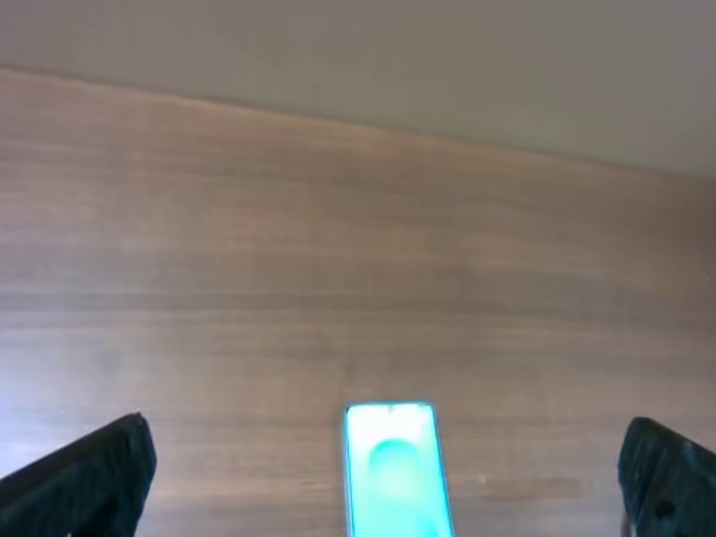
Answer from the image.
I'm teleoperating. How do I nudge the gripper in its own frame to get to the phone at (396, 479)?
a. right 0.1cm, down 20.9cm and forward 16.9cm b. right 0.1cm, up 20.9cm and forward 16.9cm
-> a
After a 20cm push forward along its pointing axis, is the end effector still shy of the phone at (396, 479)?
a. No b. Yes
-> a
